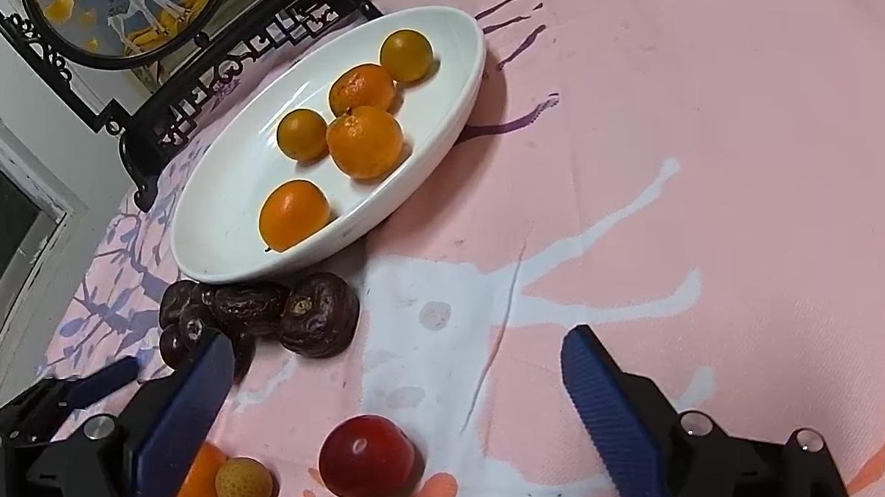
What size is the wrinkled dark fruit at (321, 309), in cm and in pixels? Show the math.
Real size ≈ 3.9 cm
Endpoints: (309, 356), (332, 274)
Size in pixels = sqrt((332 - 309)^2 + (356 - 274)^2) = 85 px
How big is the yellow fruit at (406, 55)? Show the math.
Real size ≈ 3.5 cm
Endpoints: (389, 74), (425, 37)
Size in pixels = sqrt((425 - 389)^2 + (74 - 37)^2) = 52 px
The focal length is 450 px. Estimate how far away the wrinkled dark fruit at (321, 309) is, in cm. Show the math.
Depth = focal length * real size / size in pixels = 450 * 3.9 / 85 = 20.6 cm
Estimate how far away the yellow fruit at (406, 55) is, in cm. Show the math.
Depth = focal length * real size / size in pixels = 450 * 3.5 / 52 = 30.3 cm
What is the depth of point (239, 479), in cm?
15.2
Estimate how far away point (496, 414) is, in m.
0.137
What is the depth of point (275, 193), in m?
0.235
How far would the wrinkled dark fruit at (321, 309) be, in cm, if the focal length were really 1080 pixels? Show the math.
Depth = focal length * real size / size in pixels = 1080 * 3.9 / 85 = 49.6 cm
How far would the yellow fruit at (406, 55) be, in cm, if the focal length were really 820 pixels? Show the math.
Depth = focal length * real size / size in pixels = 820 * 3.5 / 52 = 55.2 cm
